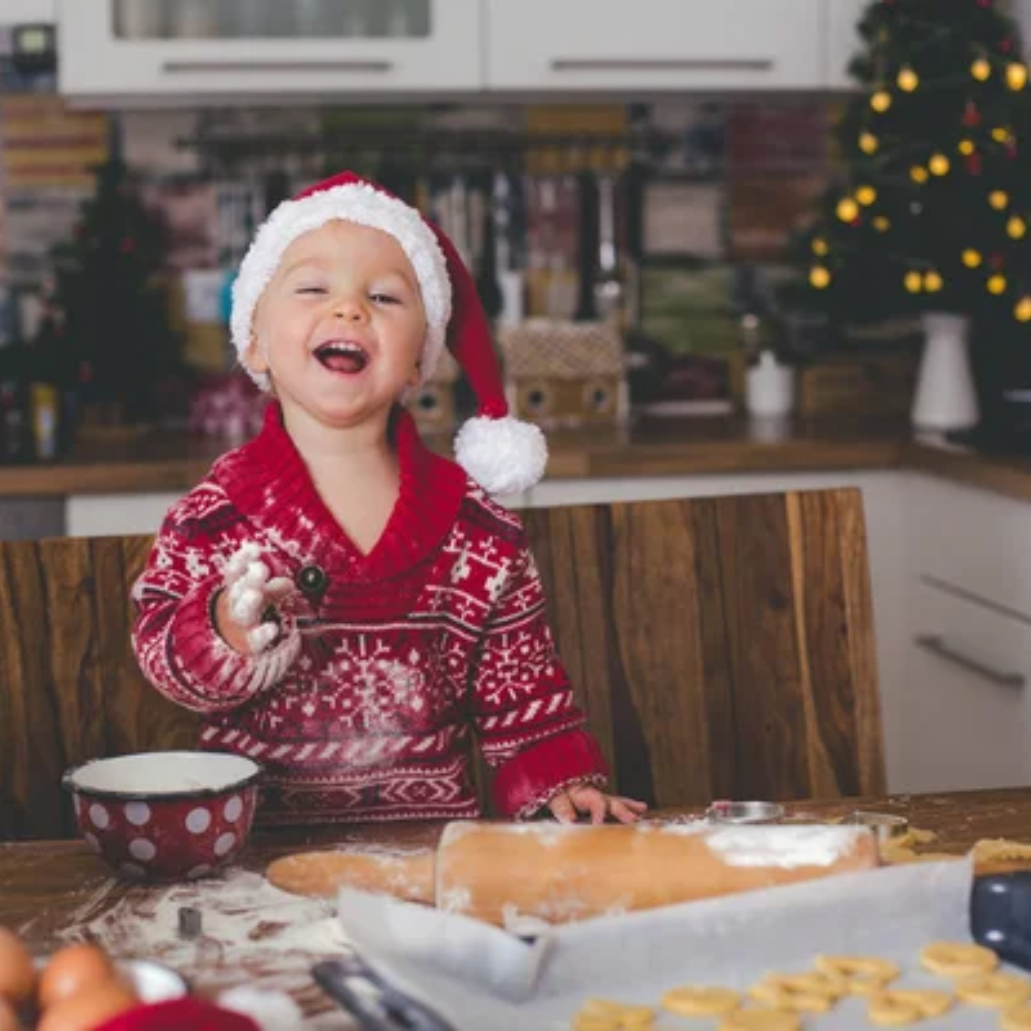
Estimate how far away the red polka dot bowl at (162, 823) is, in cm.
99.7
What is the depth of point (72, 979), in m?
0.727
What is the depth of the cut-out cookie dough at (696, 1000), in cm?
84.3
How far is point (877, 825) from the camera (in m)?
1.074
